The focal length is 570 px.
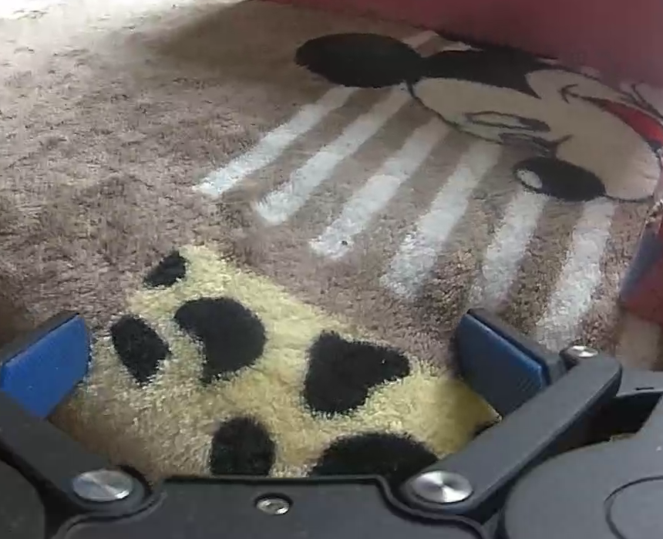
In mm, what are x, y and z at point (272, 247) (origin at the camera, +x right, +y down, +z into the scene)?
(-17, -6, 165)

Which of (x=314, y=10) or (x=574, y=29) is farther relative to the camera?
(x=314, y=10)

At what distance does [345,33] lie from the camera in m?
0.300

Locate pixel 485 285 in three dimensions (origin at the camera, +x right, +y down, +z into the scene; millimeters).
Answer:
(42, 5, 153)

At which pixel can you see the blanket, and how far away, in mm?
(116,120), 220 mm

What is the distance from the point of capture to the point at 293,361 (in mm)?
138

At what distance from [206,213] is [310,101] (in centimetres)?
8.2

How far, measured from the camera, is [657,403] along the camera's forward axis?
0.248 ft

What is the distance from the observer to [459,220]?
17.4 centimetres

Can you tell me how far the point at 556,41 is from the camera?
27.5 centimetres

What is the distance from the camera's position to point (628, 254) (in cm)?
16.0

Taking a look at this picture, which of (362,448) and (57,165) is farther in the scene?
(57,165)

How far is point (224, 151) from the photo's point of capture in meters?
0.203

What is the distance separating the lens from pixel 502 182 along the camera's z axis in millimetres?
188

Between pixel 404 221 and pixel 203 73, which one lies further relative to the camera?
pixel 203 73

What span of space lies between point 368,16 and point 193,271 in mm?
232

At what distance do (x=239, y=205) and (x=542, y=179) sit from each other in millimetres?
104

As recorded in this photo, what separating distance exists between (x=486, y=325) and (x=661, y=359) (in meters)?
0.053
